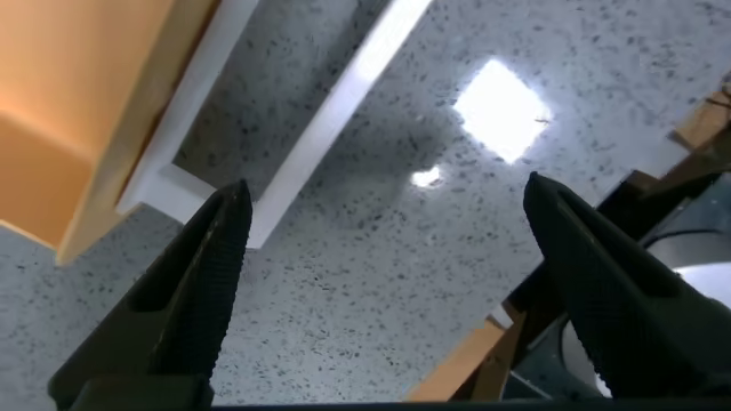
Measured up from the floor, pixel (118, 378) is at 13.1 cm.
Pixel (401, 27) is 2.9 cm above the floor.
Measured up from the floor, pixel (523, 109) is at 0.0 cm.
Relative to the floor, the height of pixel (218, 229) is 9.3 cm.
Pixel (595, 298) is 10.5 cm above the floor.
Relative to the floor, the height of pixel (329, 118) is 3.1 cm.
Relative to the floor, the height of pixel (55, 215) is 4.7 cm.
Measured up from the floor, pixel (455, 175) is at 0.0 cm.
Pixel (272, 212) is 3.2 cm above the floor.
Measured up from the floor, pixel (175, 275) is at 10.6 cm.
